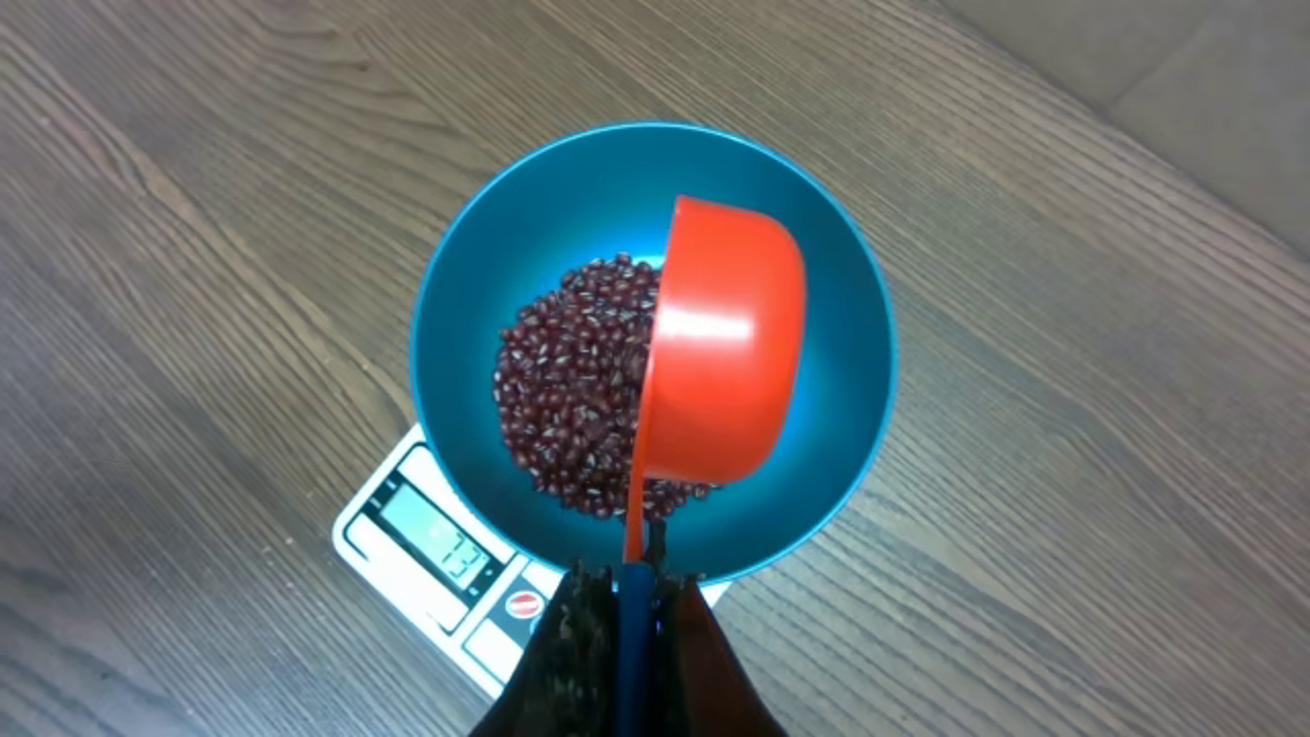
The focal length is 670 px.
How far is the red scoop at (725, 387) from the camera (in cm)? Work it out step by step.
Physical size: about 3.0 cm
Endpoints: (646, 376), (792, 398)
Size in the image = sqrt((792 - 646)^2 + (398 - 376)^2) = 148 px
Distance from the camera = focal length * physical size / size in the image = 670 * 3.0 / 148 = 13.6 cm
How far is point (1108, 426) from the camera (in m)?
0.328
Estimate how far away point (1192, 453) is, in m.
0.325
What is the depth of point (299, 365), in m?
0.328
